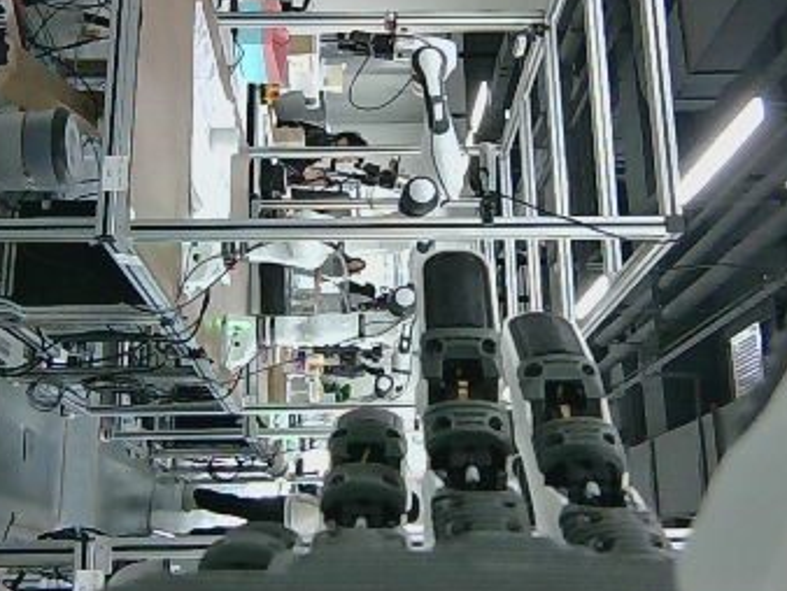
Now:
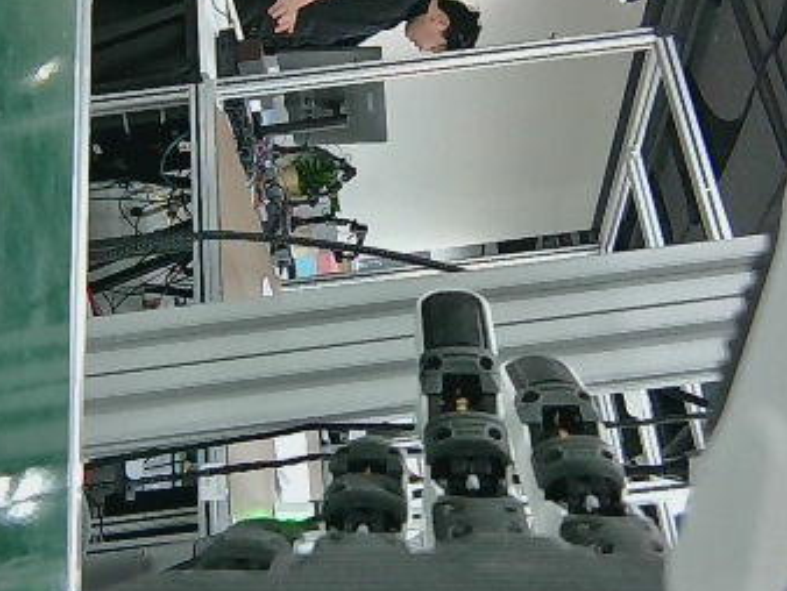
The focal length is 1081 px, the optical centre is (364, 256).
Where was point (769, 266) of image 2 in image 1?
on the gripper
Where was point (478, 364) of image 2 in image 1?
moved
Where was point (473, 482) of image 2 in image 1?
moved
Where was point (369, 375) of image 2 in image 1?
out of view
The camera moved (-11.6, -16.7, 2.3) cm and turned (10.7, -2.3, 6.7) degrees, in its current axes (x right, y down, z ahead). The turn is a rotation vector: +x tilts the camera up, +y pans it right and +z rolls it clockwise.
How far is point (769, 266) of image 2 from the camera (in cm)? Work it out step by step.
Match in image 1: it moves with the camera, so can't triangulate
Estimated depth ≈ 11.2 cm
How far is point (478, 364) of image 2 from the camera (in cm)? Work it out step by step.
Match in image 1: it moved, so can't triangulate
Estimated depth ≈ 26.0 cm
